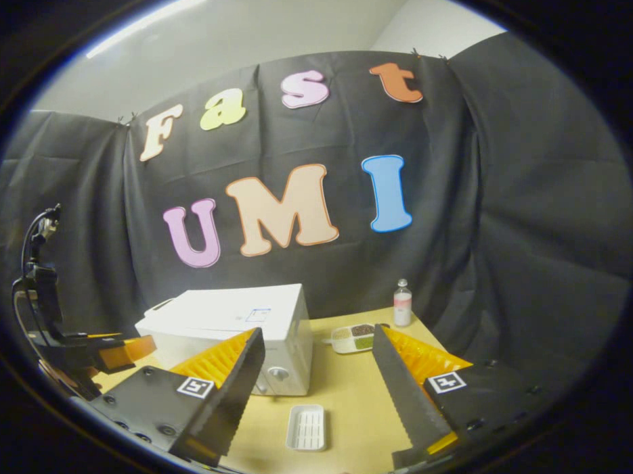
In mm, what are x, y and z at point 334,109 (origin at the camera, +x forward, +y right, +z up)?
(670, 67, 536)

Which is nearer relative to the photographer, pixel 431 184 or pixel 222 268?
pixel 431 184

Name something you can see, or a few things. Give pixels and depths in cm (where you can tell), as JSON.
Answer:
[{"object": "white tray", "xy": [305, 428]}, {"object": "microwave", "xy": [234, 322], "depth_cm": 40.7}]

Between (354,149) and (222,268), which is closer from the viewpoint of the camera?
(354,149)

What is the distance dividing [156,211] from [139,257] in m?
0.293

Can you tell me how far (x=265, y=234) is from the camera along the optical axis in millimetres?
753

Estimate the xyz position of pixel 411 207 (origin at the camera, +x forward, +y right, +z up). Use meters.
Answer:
(0.717, 0.343, 0.120)

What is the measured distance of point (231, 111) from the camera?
693mm

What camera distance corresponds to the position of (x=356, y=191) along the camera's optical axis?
2.344 feet

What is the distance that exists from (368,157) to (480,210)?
504mm

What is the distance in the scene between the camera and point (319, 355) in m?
0.566

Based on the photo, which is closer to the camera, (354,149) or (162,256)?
(354,149)

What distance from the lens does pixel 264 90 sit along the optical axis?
678 mm

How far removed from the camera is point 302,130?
69.2 centimetres

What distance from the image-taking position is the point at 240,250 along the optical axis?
0.772 m

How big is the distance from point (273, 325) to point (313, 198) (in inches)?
19.18

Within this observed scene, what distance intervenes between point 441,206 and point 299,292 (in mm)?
596

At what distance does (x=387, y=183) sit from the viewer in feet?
2.296
